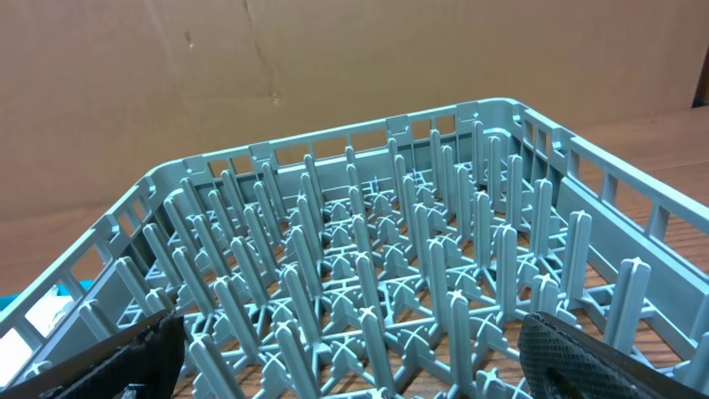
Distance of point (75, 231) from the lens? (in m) It's 0.600 m away.
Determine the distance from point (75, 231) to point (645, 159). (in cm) It's about 86.8 cm.
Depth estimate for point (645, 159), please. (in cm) Approximately 46.7 cm.
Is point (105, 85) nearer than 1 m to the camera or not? yes
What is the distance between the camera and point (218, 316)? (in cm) Somewhere near 33.7 cm.
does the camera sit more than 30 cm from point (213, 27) yes
